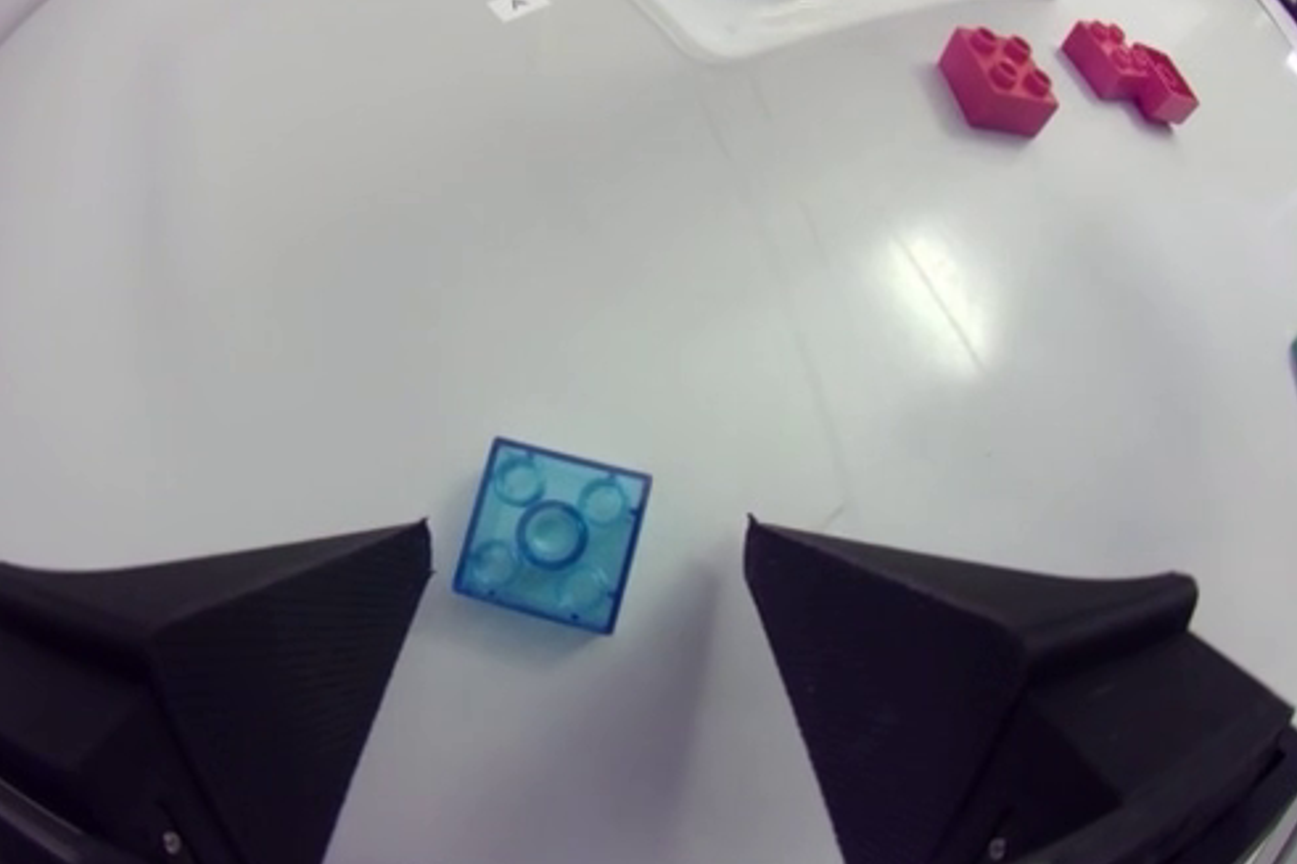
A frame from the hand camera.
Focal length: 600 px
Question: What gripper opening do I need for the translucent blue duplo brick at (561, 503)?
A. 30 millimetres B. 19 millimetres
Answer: A

